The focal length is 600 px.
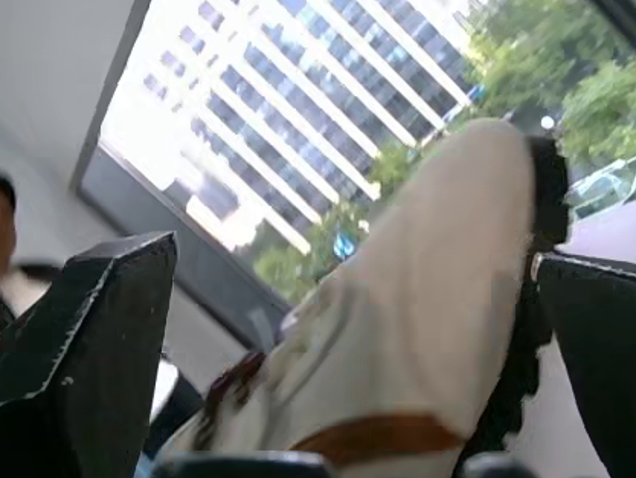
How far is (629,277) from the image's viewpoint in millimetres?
78

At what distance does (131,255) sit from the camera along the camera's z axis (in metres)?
0.08

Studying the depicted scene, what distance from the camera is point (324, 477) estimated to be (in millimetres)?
54

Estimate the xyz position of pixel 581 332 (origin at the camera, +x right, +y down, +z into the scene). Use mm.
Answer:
(39, 14, 89)

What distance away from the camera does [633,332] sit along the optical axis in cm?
7.6

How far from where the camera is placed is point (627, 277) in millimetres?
79

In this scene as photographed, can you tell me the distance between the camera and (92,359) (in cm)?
6.5

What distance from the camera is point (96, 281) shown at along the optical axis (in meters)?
0.07

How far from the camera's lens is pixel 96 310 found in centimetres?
6.8

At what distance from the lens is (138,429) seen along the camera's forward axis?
0.260 ft
